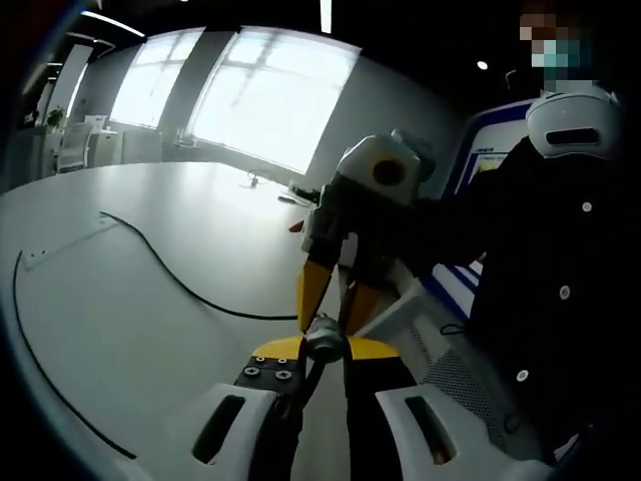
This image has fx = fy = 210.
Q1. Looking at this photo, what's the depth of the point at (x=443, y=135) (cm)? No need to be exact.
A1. 199 centimeters.

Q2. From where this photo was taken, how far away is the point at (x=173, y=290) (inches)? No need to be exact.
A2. 11 inches.

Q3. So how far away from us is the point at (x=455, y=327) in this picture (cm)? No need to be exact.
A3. 24 centimeters.

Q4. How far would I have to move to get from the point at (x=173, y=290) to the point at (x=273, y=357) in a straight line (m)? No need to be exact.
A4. 0.30 meters.

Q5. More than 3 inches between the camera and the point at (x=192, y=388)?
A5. Yes.

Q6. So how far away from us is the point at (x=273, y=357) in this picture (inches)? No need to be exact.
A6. 3 inches.

